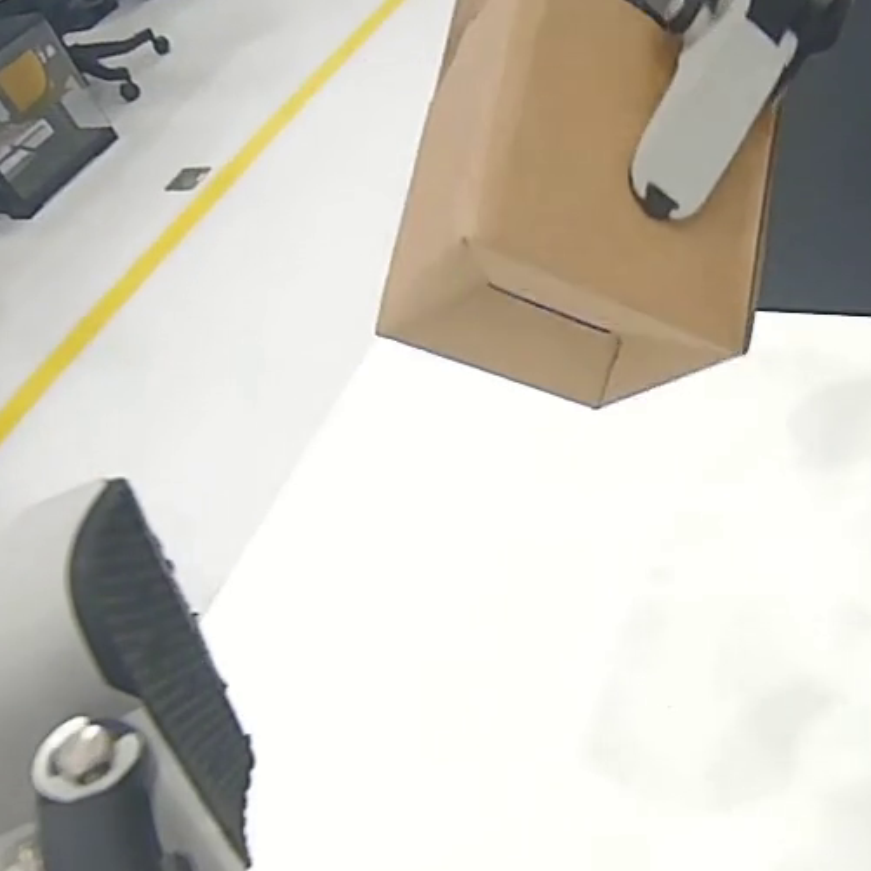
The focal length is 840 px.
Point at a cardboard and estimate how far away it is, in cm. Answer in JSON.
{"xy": [532, 265], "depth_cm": 19.7}
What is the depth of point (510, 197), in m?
0.195
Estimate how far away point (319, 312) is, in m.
1.911
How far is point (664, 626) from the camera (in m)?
0.518
